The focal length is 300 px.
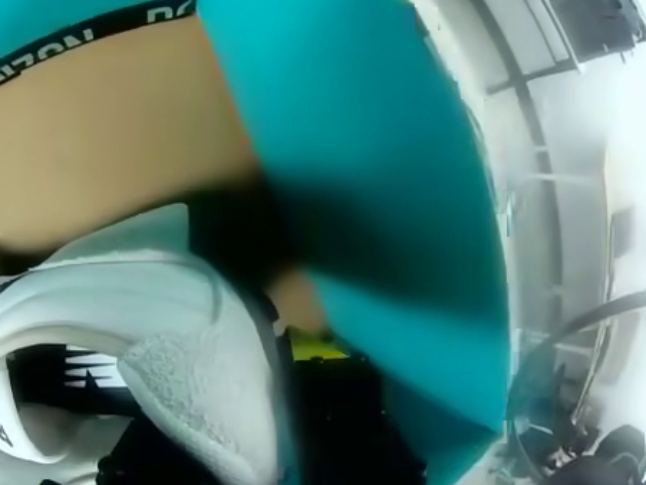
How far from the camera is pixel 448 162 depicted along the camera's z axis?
0.078m

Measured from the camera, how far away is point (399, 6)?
0.061 metres

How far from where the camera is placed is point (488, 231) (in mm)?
77

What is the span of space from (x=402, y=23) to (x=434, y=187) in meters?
0.048

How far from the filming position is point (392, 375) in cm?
16.4

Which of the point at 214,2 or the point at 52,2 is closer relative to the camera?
the point at 52,2

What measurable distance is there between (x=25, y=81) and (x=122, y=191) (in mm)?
118

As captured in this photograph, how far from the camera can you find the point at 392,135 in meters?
0.090

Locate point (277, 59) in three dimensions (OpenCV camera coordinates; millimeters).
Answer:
(-18, -82, 117)

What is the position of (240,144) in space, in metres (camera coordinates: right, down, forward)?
(-0.052, -0.063, 0.182)

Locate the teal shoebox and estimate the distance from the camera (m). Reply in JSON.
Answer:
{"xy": [363, 114], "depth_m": 0.096}

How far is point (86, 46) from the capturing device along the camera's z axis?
0.124 meters

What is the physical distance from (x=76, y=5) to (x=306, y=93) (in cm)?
14.9

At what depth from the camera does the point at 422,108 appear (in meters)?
0.076

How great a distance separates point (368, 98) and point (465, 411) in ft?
0.451

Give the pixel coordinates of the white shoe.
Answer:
(92, 329)

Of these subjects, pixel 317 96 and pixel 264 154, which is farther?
pixel 264 154

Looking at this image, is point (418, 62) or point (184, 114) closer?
point (418, 62)

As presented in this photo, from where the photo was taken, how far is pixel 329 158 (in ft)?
0.411
